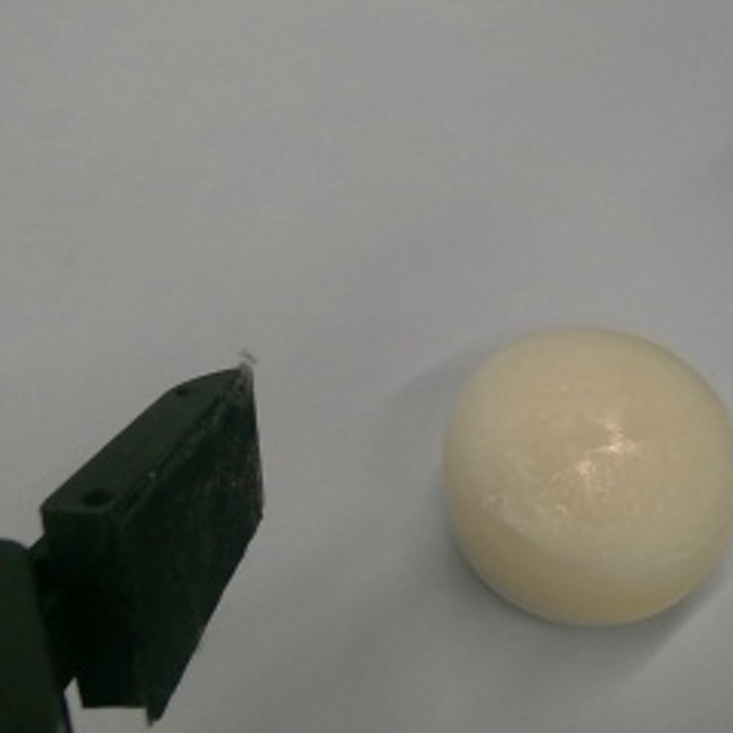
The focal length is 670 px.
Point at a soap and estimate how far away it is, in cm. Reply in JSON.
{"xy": [590, 468], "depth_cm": 13.8}
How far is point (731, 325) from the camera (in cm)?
20.5
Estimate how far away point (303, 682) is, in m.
0.144
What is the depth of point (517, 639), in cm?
15.1
